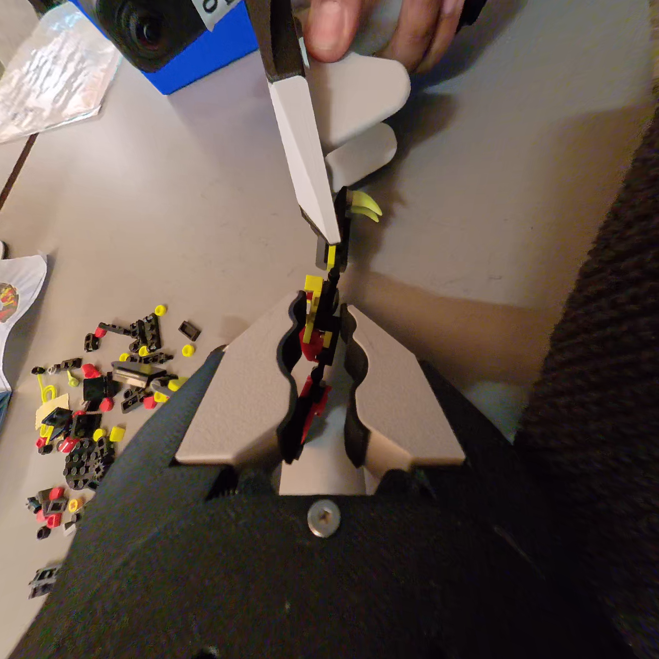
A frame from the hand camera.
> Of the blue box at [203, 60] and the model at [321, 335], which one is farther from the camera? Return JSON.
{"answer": "blue box"}
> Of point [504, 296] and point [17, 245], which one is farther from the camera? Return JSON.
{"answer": "point [17, 245]"}
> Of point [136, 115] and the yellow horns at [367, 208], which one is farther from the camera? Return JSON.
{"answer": "point [136, 115]"}
